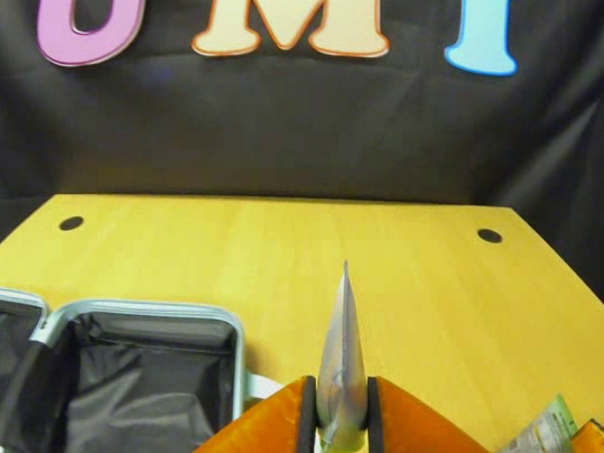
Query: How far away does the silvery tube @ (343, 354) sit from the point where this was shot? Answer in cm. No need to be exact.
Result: roughly 10 cm
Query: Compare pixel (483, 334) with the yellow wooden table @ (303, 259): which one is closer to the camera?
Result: pixel (483, 334)
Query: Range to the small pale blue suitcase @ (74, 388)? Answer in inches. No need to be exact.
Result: roughly 12 in
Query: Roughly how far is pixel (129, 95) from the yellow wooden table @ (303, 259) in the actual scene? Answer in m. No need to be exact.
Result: roughly 0.48 m
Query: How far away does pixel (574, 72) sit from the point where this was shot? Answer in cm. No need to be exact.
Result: roughly 53 cm
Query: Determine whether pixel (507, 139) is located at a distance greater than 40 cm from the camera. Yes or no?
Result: yes
